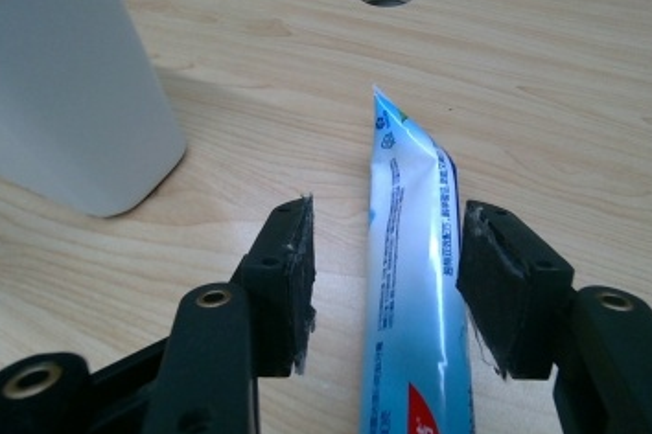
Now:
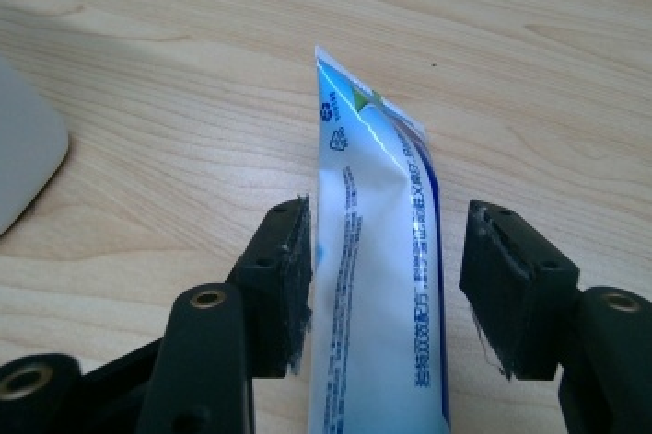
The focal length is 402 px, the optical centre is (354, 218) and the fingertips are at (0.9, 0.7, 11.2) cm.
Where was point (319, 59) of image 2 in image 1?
[375, 91]
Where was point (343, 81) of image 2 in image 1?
[390, 105]
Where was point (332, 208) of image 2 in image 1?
[382, 186]
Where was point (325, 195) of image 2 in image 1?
[376, 179]
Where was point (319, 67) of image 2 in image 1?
[375, 95]
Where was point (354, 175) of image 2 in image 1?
[398, 163]
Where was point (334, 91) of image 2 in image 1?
[385, 110]
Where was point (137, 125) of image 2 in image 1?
[232, 141]
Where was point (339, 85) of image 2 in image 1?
[388, 107]
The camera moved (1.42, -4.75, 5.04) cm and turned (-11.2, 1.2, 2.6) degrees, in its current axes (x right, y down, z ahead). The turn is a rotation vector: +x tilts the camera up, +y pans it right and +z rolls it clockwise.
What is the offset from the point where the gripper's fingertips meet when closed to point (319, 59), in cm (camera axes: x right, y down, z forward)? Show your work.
Match in image 1: (375, 91)
Lens distortion: small
Corrected for the turn = (375, 91) rotated by (11.2, -1.2, -2.6) degrees = (360, -3)
Disparity in y = -3 - 59 = -62 px
Pixels from centre = -3 - 218 = -221 px
Depth = (focal length * move down - pixels from centre * move ahead) / disparity = (402 * (-4.75) - (-221) * 5.04) / (-62) = (-1909.5 - (-1113.84)) / (-62) = -795.66 / (-62) = 12.8 cm
Right of the camera = (x - centre x) * depth / focal length = (319 - 354) * 12.8 / 402 = -1.1 cm
Down from the camera = (y - centre y) * depth / focal length = (59 - 218) * 12.8 / 402 = -5.1 cm
Offset = (right, down, depth) - fingertips = (-1.1, -5.1, 12.8) - (0.9, 0.7, 11.2) = (-2.0, -5.8, 1.6) cm
If I closed now, would that point be between the fingertips? no
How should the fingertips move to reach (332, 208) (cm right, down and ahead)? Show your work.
Match in image 1: (382, 186)
Lens distortion: small
Corrected for the turn = (382, 186) rotated by (11.2, -1.2, -2.6) degrees = (371, 104)
Disparity in y = 104 - 208 = -104 px
Pixels from centre = 104 - 218 = -114 px
Depth = (focal length * move down - pixels from centre * move ahead) / disparity = (402 * (-4.75) - (-114) * 5.04) / (-104) = (-1909.5 - (-574.56)) / (-104) = -1334.94 / (-104) = 12.8 cm
Right of the camera = (x - centre x) * depth / focal length = (332 - 354) * 12.8 / 402 = -0.7 cm
Down from the camera = (y - centre y) * depth / focal length = (208 - 218) * 12.8 / 402 = -0.3 cm
Offset = (right, down, depth) - fingertips = (-0.7, -0.3, 12.8) - (0.9, 0.7, 11.2) = (-1.6, -1.0, 1.6) cm
If I closed now, would that point be between the fingertips? no
